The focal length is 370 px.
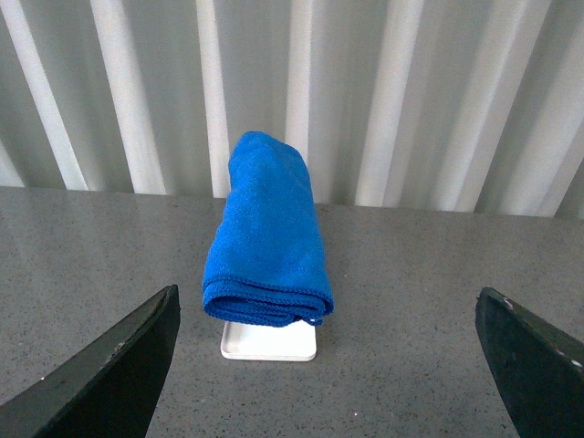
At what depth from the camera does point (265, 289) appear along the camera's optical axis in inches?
11.89

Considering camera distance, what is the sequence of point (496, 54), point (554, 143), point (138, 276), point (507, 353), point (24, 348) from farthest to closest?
point (554, 143)
point (496, 54)
point (138, 276)
point (24, 348)
point (507, 353)

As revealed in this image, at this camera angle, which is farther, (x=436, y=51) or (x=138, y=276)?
(x=436, y=51)

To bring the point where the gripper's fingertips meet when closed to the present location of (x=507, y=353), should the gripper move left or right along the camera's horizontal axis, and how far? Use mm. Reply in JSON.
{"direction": "right", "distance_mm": 43}

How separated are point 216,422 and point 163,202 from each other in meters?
0.47

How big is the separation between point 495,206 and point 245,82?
54.6 centimetres

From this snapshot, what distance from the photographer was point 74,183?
2.299 ft

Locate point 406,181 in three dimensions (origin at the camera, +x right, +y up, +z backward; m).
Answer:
(0.218, 0.082, -0.691)

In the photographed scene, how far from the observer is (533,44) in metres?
0.55

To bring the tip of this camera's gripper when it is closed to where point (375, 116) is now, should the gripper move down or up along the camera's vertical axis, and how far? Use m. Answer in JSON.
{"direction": "up", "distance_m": 0.204}

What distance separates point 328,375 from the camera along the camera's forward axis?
38.3cm

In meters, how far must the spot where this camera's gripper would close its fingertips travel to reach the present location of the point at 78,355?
0.06

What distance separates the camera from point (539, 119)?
2.051 feet

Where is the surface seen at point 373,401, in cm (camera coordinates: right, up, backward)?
(8.1, -17.6, -35.9)

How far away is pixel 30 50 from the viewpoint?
55.6cm

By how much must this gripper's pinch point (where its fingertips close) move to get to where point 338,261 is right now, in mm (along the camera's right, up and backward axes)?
(62, -35, -453)

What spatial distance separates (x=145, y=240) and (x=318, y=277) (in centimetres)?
37.1

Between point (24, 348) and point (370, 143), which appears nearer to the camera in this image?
point (24, 348)

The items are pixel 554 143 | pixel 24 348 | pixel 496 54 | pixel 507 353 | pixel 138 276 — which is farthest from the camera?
pixel 554 143

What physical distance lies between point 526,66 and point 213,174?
56.1 cm

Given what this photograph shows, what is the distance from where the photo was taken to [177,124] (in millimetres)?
654

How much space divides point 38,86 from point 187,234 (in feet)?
1.12

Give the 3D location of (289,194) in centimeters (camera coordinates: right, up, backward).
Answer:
(-0.2, 3.4, -41.7)

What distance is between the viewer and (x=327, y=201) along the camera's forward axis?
0.72 meters

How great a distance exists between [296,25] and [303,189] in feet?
0.90

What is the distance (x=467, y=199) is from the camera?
0.69 metres

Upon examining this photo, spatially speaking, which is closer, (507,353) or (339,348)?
(507,353)
